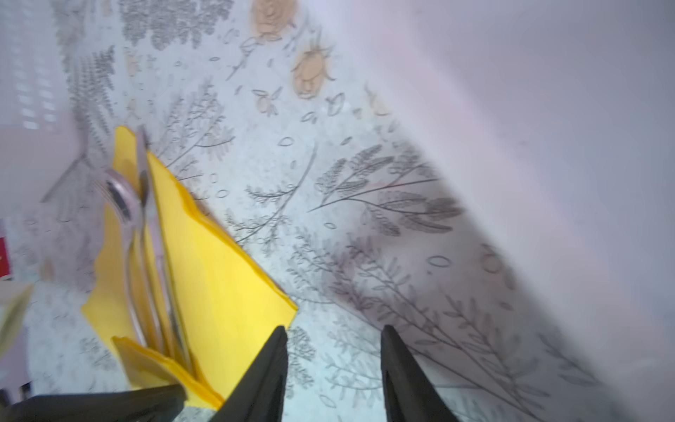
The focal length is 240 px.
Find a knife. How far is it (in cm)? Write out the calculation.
Pixel: (177, 333)
Edge pixels: (136, 135), (180, 357)
Size in pixels = √((180 - 136)² + (357 - 135)²) = 226 px
Physical size ≈ 16.2 cm
Depth = focal length × physical size / size in pixels = 240 × 16.2 / 226 = 17.2 cm
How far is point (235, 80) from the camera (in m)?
0.130
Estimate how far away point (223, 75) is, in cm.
13.4
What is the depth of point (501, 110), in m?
0.074
